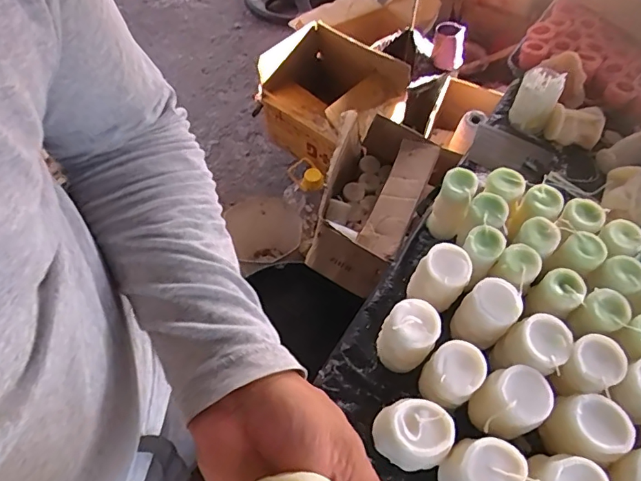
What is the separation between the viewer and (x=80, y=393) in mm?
264

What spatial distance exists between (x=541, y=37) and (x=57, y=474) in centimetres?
102.7

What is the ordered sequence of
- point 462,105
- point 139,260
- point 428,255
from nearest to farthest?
point 139,260 < point 428,255 < point 462,105

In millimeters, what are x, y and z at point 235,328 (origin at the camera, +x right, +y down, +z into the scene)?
(-51, 53, 294)

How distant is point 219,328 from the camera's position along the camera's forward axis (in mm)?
293

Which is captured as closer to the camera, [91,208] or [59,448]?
[59,448]

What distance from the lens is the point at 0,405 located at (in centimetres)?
22.7

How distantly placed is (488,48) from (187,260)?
183.9 centimetres

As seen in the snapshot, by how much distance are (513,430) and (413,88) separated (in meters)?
1.12

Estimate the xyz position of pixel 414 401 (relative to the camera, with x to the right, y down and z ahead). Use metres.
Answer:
(0.099, 0.170, 0.511)

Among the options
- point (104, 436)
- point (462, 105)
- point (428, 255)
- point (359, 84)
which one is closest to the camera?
point (104, 436)

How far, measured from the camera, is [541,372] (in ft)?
1.78

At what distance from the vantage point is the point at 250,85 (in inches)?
70.44

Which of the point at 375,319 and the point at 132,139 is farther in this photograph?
the point at 375,319

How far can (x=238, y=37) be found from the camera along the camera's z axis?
6.271 ft

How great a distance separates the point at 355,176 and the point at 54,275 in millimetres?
1022

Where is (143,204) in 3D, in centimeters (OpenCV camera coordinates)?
(-12.1, -2.5, 33.9)

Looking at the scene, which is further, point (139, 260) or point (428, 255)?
point (428, 255)

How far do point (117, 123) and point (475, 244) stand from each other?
44.3cm

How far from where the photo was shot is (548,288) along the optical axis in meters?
0.58

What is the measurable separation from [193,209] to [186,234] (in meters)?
0.02

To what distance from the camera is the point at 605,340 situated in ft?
1.80

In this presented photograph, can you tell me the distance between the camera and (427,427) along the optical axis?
0.49 meters
